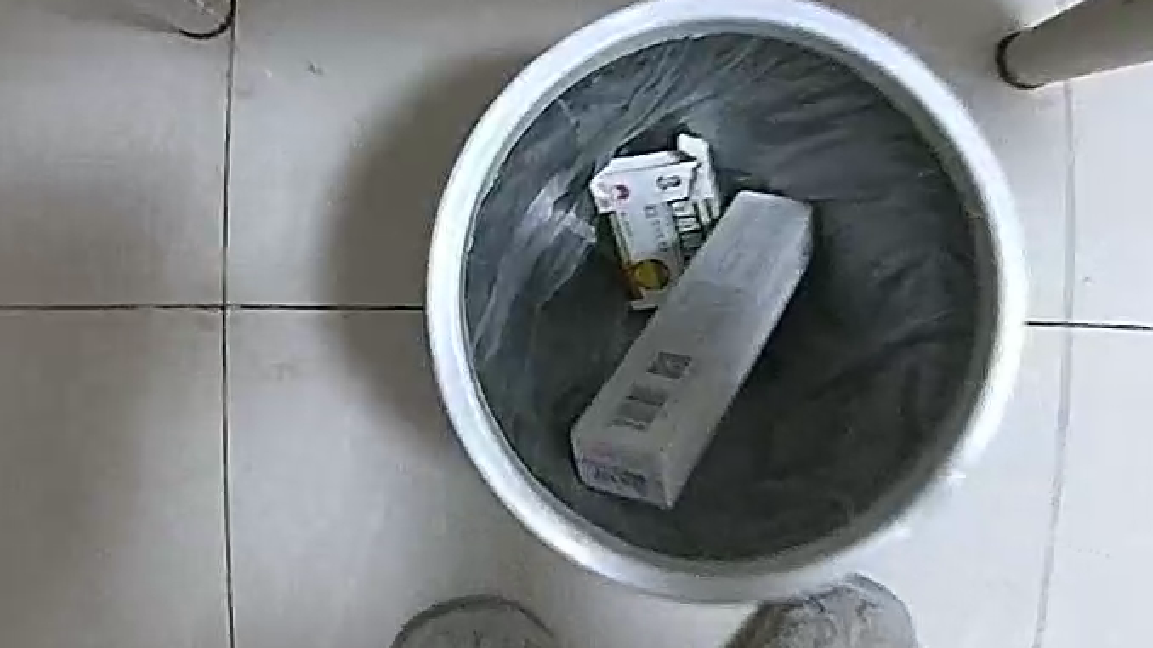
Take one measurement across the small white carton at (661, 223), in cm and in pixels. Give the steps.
Physical span: about 5.9 cm
Opposite edges: (612, 237), (718, 207)
Span in the image = sqrt((718 - 612)^2 + (237 - 207)^2) = 110 px
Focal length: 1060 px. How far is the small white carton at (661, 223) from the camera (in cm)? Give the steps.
Distance from the camera = focal length * physical span / span in the image = 1060 * 5.9 / 110 = 56.9 cm
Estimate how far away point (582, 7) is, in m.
0.65
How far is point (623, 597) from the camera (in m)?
0.68
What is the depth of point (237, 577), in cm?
67.0
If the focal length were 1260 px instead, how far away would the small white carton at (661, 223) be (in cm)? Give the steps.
Distance from the camera = focal length * physical span / span in the image = 1260 * 5.9 / 110 = 67.6 cm
